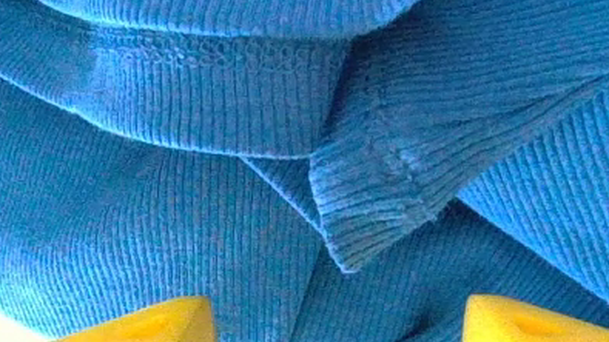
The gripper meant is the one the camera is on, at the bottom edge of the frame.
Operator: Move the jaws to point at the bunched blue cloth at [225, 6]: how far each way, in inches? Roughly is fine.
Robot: 1 to the left; 2 up
